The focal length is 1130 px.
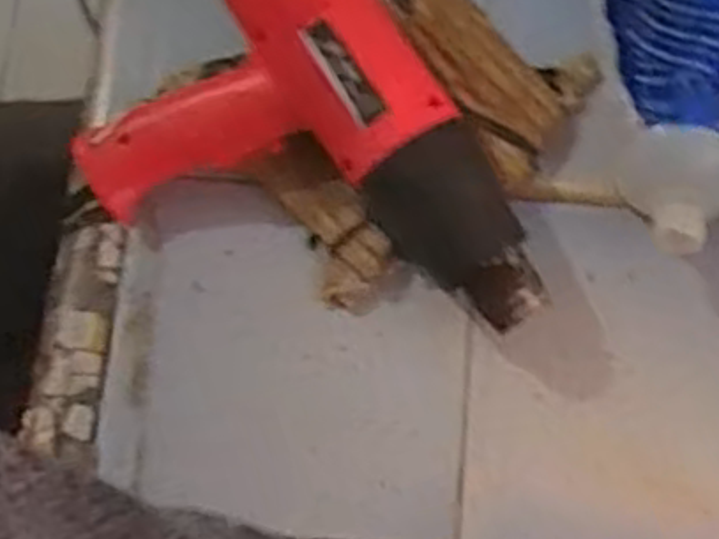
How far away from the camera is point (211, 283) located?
652mm

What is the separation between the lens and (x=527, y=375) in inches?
24.66

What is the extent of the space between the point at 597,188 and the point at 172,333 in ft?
0.840

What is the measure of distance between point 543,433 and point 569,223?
123 mm

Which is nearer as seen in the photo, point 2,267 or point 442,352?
point 442,352

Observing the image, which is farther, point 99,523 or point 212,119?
point 212,119

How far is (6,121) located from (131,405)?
3.592 ft

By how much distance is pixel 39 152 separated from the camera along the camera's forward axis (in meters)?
1.671

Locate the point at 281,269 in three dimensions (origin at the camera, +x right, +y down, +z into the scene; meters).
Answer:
(-0.044, 0.000, 0.651)

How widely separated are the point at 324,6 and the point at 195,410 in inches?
9.23

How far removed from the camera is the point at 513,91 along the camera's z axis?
0.662m

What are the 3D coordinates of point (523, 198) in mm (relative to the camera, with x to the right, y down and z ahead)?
(96, -41, 651)

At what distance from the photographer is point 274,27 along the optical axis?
0.598 meters

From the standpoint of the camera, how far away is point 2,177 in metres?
1.707

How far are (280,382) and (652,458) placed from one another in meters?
0.208

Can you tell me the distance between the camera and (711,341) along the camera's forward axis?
0.624 meters

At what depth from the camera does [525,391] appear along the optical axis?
62.3 cm

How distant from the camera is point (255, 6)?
0.605 m

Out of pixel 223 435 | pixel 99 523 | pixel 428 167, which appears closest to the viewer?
pixel 99 523

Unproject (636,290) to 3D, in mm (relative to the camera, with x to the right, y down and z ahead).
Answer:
(159, 12, 641)

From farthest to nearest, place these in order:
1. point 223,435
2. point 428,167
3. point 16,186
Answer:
point 16,186 > point 223,435 > point 428,167

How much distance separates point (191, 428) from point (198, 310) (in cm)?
6.6

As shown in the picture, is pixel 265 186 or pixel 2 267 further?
pixel 2 267
